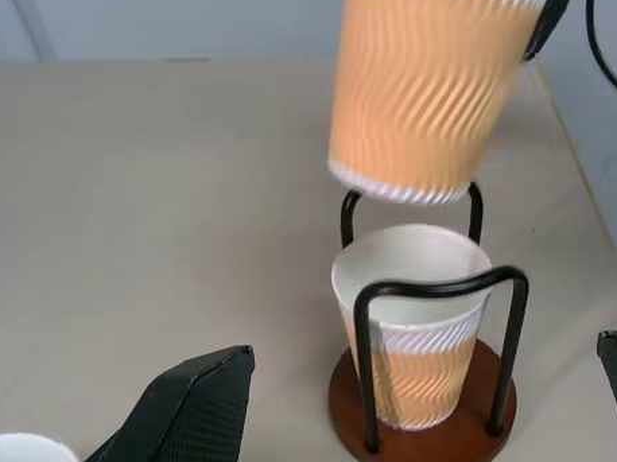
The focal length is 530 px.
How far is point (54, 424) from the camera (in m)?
0.302
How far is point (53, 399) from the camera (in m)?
0.315
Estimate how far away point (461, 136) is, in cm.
19.0
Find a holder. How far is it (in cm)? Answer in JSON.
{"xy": [445, 451], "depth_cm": 27.2}
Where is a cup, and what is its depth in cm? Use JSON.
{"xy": [435, 37], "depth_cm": 16.6}
